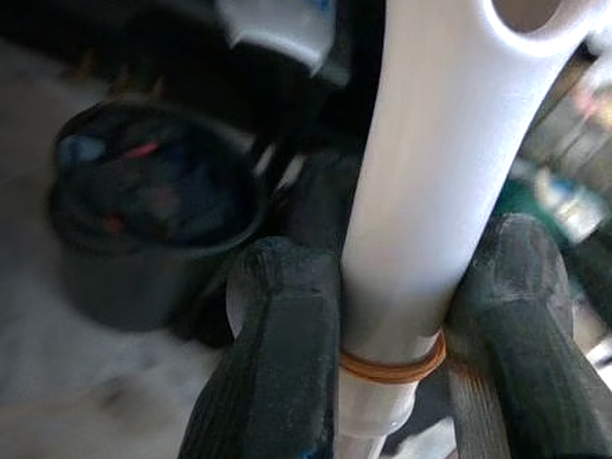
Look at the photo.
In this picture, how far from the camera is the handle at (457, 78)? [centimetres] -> ~6.5cm
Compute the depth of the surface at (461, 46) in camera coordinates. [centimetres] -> ~6.2cm
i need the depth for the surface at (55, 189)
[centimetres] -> ~82.2cm
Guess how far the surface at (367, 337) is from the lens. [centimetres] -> ~9.2cm
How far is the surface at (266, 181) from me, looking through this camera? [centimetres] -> ~103.6cm
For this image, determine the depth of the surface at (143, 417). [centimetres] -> ~88.5cm
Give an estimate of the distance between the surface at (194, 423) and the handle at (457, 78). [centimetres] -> ~5.1cm
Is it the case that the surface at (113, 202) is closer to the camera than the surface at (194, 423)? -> Nope
